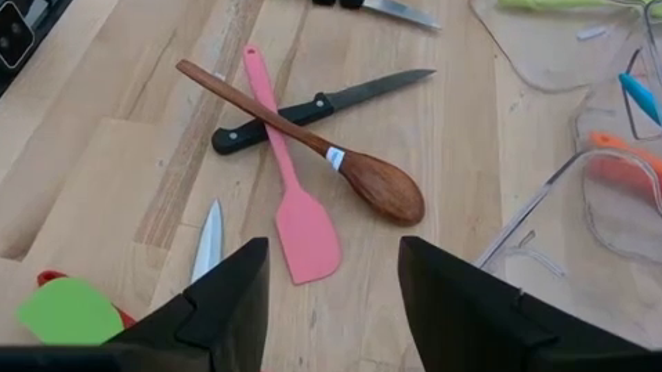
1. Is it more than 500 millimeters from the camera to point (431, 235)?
no
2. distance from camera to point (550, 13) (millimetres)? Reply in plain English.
The camera depth at point (550, 13) is 495 millimeters.
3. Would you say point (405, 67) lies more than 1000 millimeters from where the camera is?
no
